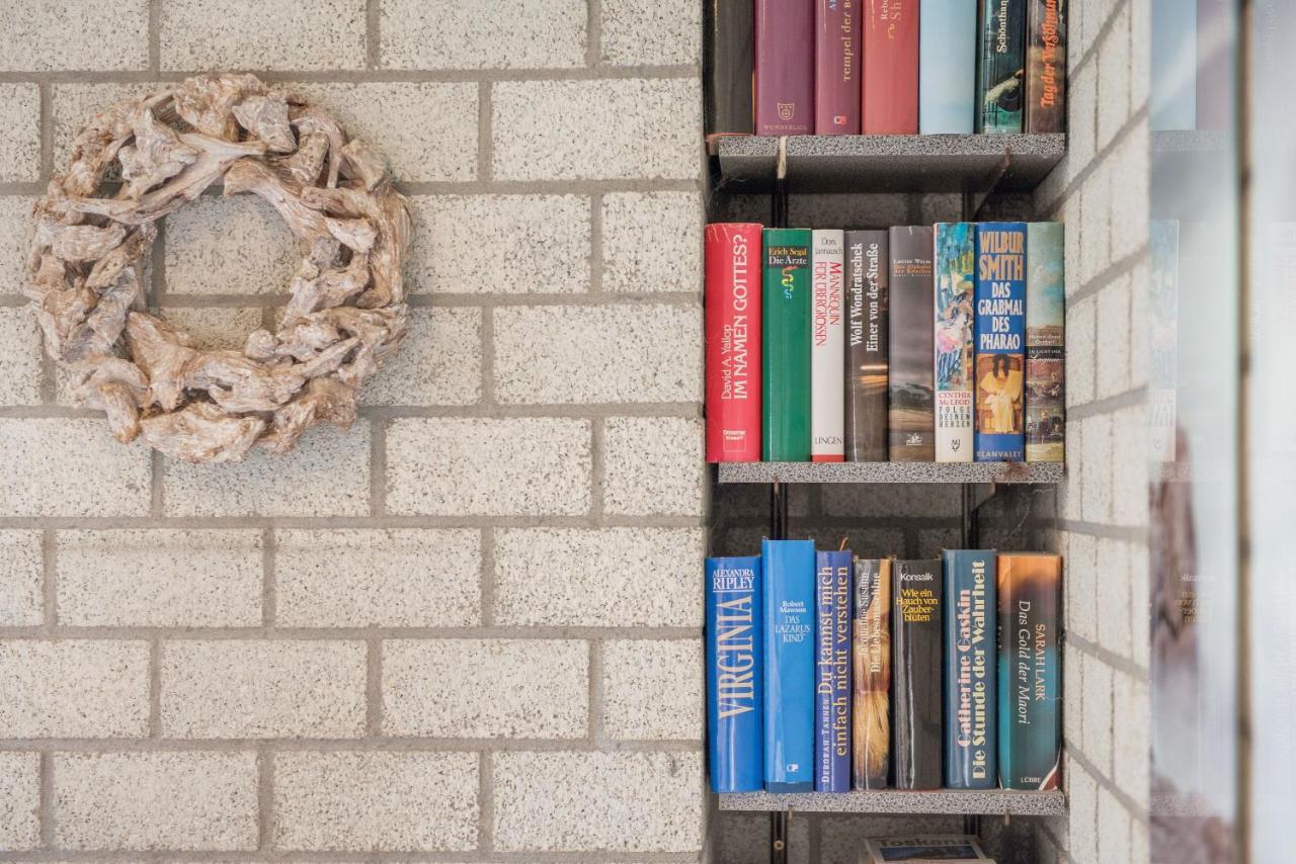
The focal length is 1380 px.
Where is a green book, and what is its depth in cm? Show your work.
Position in the image: (787, 345)
Edges: (785, 461), (787, 228)
Span in the image = √((787 - 785)² + (461 - 228)²) = 233 px
Physical span ≈ 21.3 cm
Depth = focal length × physical span / span in the image = 1380 × 21.3 / 233 = 126.2 cm
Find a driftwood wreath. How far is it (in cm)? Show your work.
Position in the image: (126, 231)
Edges: (198, 461), (240, 75)
Span in the image = √((240 - 198)² + (461 - 75)²) = 388 px
Physical span ≈ 33.8 cm
Depth = focal length × physical span / span in the image = 1380 × 33.8 / 388 = 120.2 cm
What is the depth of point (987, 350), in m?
1.253
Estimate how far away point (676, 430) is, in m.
1.229
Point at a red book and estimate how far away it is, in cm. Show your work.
Position in the image: (732, 342)
Edges: (732, 223), (732, 461)
Span in the image = 461 - 223 = 238 px
Physical span ≈ 21.8 cm
Depth = focal length × physical span / span in the image = 1380 × 21.8 / 238 = 126.4 cm
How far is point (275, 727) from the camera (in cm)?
124.6
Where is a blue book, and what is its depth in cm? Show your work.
Position in the image: (790, 665)
Edges: (790, 540), (790, 789)
Span in the image = 789 - 540 = 249 px
Physical span ≈ 22.5 cm
Depth = focal length × physical span / span in the image = 1380 × 22.5 / 249 = 124.7 cm
